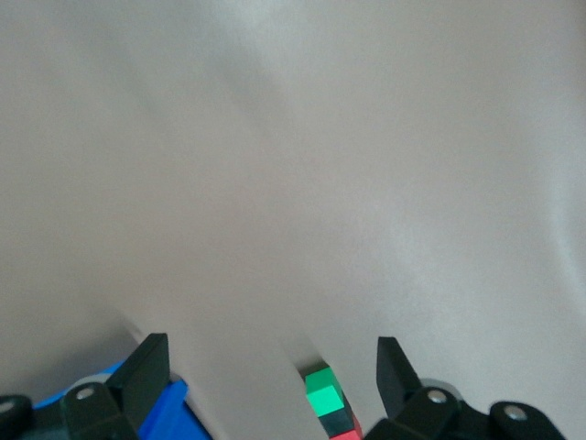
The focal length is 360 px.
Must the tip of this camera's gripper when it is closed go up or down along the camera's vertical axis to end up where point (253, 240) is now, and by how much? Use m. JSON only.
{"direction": "up", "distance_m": 0.043}

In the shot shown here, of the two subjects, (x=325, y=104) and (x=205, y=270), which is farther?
(x=205, y=270)

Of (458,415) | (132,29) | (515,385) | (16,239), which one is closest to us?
(458,415)

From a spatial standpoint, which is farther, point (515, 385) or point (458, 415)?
point (515, 385)

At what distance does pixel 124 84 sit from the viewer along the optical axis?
0.357 m

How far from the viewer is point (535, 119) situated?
0.360 m

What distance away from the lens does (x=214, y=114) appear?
0.364 m

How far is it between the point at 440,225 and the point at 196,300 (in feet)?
0.966

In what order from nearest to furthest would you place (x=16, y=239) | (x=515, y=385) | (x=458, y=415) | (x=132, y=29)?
(x=458, y=415), (x=132, y=29), (x=16, y=239), (x=515, y=385)

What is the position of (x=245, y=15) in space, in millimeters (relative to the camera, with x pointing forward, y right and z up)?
(339, -48, 201)

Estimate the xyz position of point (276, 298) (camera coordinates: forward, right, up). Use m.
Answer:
(0.418, -0.023, -0.088)

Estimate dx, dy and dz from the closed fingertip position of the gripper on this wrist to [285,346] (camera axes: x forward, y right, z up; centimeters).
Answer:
(26.9, -0.3, -8.7)

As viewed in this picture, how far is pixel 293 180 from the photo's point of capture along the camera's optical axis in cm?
38.1

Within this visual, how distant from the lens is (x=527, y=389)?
45.4 cm

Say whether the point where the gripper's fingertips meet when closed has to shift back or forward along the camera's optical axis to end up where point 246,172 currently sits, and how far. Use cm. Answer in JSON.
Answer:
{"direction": "forward", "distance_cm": 21.6}

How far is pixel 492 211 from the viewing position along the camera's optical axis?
38.8 centimetres

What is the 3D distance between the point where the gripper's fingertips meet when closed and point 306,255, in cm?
24.3

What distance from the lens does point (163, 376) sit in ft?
0.483

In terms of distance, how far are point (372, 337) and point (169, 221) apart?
0.277 m

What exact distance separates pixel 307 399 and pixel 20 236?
0.394 meters

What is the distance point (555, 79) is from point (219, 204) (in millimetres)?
365

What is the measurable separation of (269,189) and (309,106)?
0.310ft

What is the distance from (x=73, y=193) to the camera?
388 millimetres

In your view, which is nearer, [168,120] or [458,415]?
[458,415]

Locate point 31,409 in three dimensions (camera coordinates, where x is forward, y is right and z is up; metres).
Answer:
(0.102, -0.076, -0.054)

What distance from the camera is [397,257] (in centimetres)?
40.9

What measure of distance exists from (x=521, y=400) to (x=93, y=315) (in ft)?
1.809
